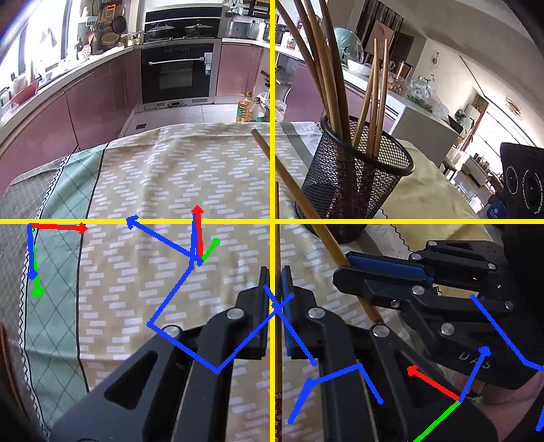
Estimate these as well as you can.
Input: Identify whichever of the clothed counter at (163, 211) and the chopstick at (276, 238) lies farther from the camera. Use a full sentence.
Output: Of the clothed counter at (163, 211) and the chopstick at (276, 238), the one sitting further away is the clothed counter.
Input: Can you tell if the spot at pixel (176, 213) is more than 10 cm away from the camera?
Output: yes
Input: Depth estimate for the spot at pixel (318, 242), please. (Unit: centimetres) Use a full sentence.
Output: Looking through the camera, the spot at pixel (318, 242) is about 19.7 cm away.
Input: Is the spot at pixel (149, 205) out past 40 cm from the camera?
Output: no
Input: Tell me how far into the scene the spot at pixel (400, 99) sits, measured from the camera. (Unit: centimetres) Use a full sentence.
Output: The spot at pixel (400, 99) has a depth from the camera of 59.1 cm.
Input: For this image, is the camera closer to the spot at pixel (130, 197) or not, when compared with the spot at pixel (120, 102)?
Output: yes
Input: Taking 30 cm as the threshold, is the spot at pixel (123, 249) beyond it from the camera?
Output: no
